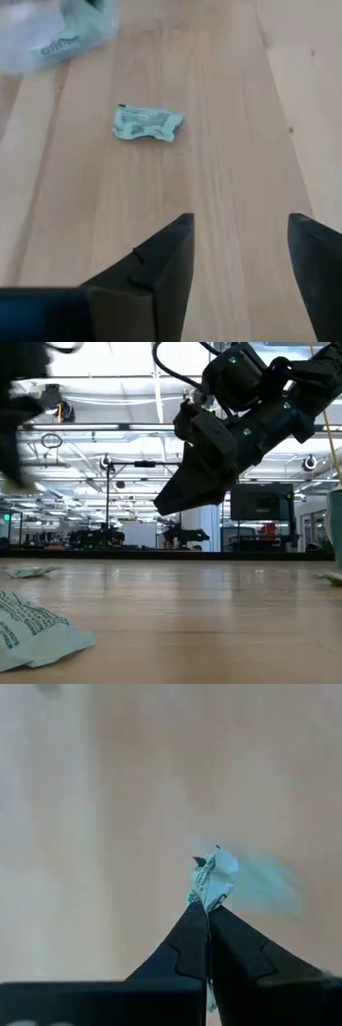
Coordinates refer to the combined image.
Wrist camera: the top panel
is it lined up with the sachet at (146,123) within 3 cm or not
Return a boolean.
False

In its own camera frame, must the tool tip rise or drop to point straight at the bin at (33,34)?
Up

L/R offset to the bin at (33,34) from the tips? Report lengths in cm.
Left: 18.9 cm

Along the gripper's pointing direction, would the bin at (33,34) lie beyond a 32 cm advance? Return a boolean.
False

